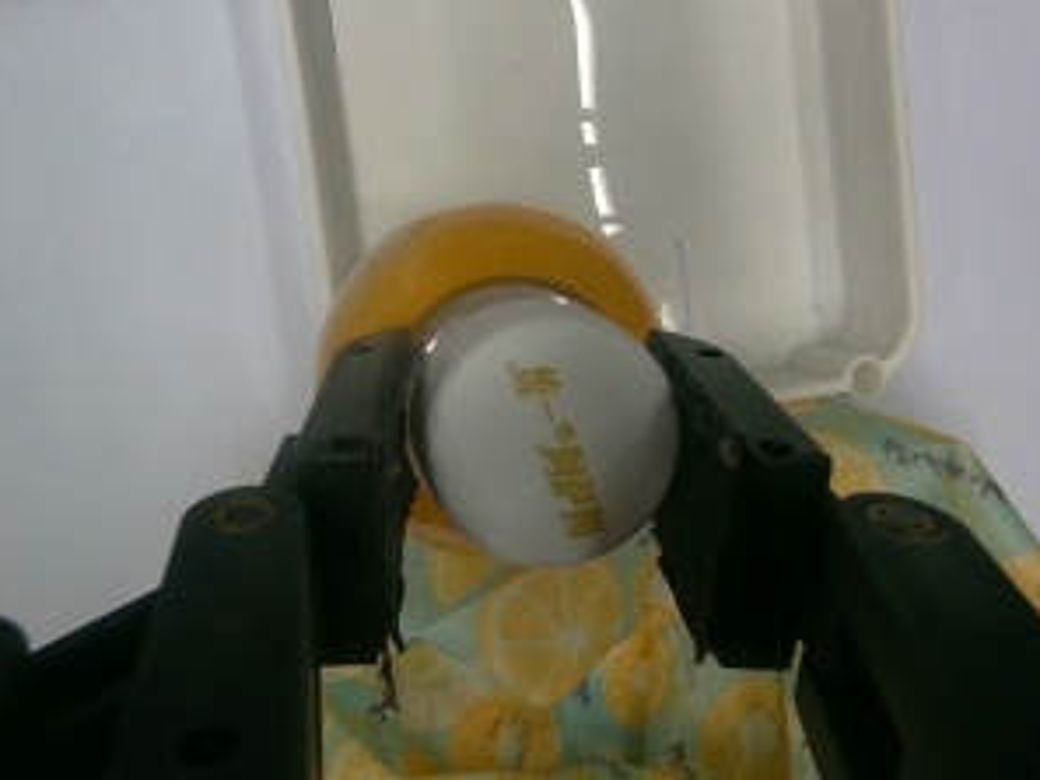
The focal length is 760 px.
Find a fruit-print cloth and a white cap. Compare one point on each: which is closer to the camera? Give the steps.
Fruit-print cloth: at (551, 683), depth ≈ 20.3 cm
White cap: at (548, 421), depth ≈ 9.0 cm
Compare the depths: 9.0 < 20.3
Closer: white cap
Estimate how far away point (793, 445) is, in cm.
7.8
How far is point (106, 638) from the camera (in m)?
0.07
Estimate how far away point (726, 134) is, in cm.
28.5
